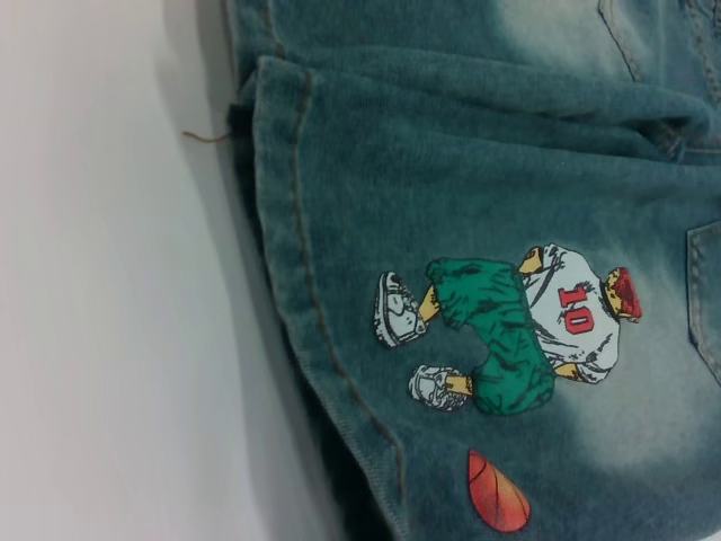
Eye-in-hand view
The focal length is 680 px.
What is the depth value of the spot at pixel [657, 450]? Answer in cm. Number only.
27.9

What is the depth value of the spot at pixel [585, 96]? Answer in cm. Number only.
28.3

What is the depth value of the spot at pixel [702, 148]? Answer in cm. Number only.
34.6

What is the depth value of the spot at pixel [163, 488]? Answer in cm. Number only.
15.8

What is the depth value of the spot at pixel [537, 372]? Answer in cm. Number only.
24.5

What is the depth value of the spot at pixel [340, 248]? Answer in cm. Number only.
20.3

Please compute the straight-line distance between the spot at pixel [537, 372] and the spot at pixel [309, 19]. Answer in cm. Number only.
14.4

